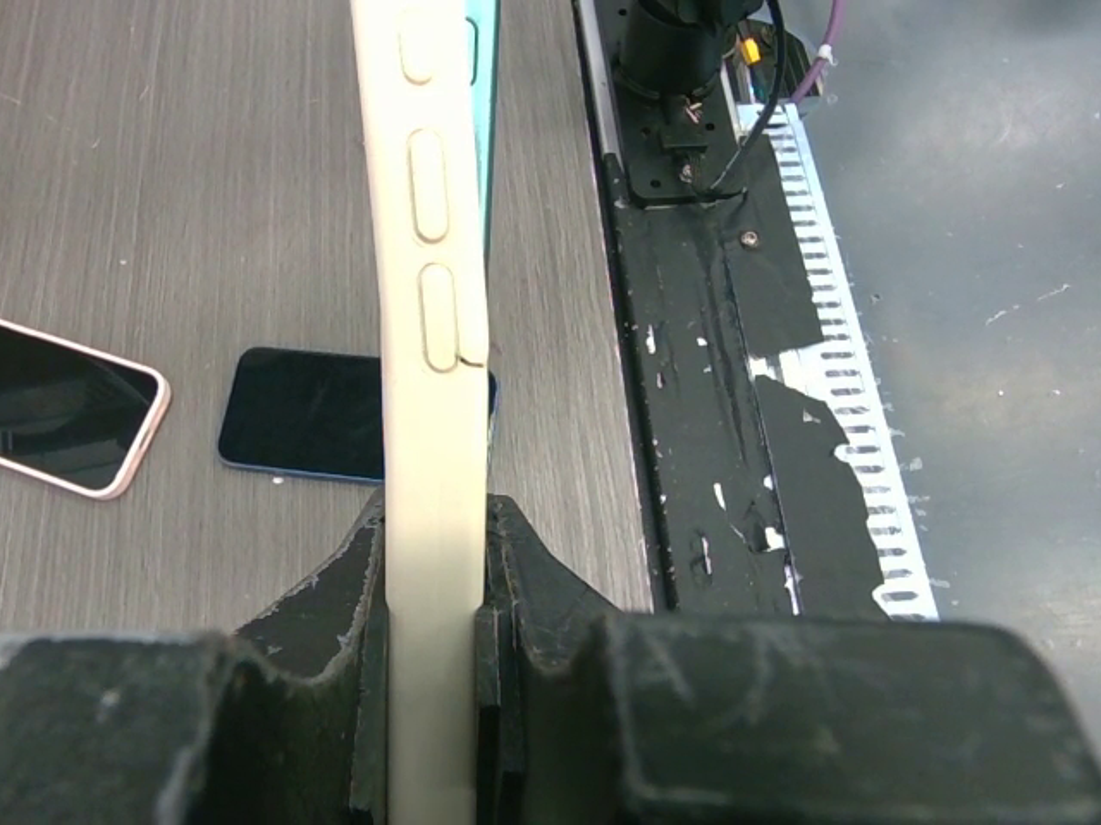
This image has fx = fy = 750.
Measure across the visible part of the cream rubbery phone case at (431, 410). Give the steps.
True size ≈ 1.2 cm
Edge pixels: (384, 413), (485, 408)
Size in pixels = √((485 - 384)² + (413 - 408)²) = 101 px
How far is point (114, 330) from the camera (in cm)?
43.3
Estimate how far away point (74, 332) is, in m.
0.43
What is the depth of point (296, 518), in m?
0.39
